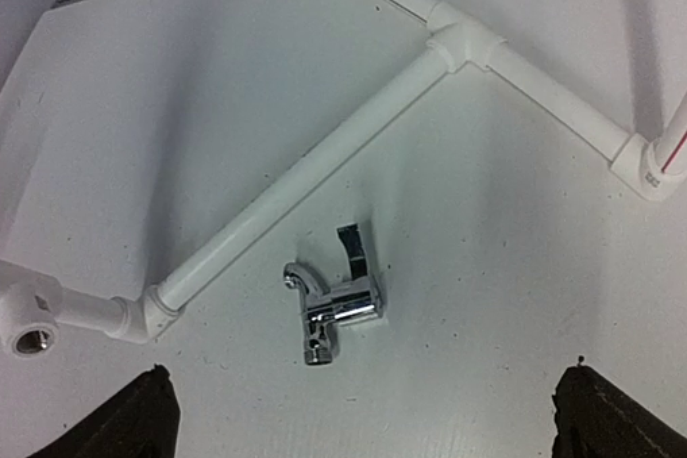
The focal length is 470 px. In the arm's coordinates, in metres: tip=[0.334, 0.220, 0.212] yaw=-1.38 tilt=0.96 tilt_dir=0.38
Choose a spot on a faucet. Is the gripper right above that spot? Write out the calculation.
Faucet: pixel (354, 301)
Going straight down, the gripper lands at: (452, 389)
Gap right in the picture ≈ -0.062 m
Gap up in the picture ≈ 0.061 m
Picture right, in the arm's axes = (cos(yaw), sin(yaw)) = (cos(-1.38), sin(-1.38)) = (0.190, -0.982)
Picture up, in the arm's axes = (-sin(yaw), cos(yaw)) = (0.982, 0.190)
Move = gap right × picture right + gap up × picture up = -0.062 × (0.190, -0.982) + 0.061 × (0.982, 0.190) = (0.048, 0.072) m
New position = tip + move = (0.334, 0.220) + (0.048, 0.072) = (0.382, 0.292) m
Length of the move = √(0.048² + 0.072²) = 0.087 m
Lined up (within 0.02 m)? 0.087 ≥ 0.02, so no
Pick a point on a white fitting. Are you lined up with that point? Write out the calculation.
White fitting: pixel (429, 66)
Going straight down, the gripper lands at: (452, 389)
Gap right in the picture ≈ 0.004 m
Gap up in the picture ≈ 0.240 m
Picture right, in the arm's axes = (cos(yaw), sin(yaw)) = (cos(-1.38), sin(-1.38)) = (0.190, -0.982)
Picture up, in the arm's axes = (-sin(yaw), cos(yaw)) = (0.982, 0.190)
Move = gap right × picture right + gap up × picture up = 0.004 × (0.190, -0.982) + 0.240 × (0.982, 0.190) = (0.236, 0.042) m
New position = tip + move = (0.334, 0.220) + (0.236, 0.042) = (0.570, 0.262) m
Length of the move = √(0.236² + 0.042²) = 0.240 m
Lined up (within 0.02 m)? 0.240 ≥ 0.02, so no
